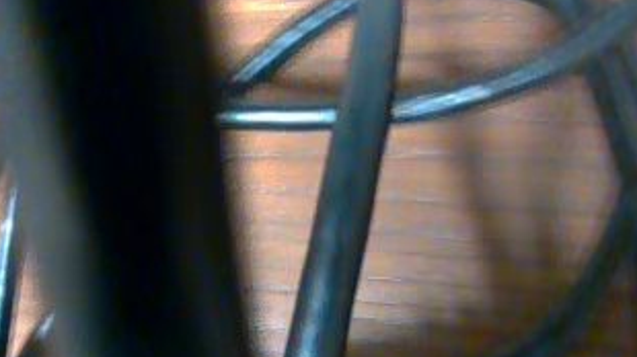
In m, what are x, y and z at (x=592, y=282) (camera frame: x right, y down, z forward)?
(0.036, 0.014, 0.088)

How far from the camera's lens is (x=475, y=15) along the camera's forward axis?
4.06 inches

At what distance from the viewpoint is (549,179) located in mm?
94

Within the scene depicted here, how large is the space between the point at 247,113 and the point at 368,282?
34mm

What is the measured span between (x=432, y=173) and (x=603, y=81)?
0.026 metres

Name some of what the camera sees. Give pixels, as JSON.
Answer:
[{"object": "black cable", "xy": [352, 126]}]

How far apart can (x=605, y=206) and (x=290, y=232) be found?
1.77 inches

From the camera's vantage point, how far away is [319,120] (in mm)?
105

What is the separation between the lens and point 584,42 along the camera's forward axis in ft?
0.316

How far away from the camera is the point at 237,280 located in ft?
0.346

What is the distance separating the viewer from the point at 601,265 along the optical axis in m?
0.089

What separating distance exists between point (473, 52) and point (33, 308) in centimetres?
8.8

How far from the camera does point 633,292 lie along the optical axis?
0.286 feet

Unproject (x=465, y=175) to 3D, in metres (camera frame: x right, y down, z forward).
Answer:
(0.021, 0.000, 0.098)

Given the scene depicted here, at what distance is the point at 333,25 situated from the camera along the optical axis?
112 mm
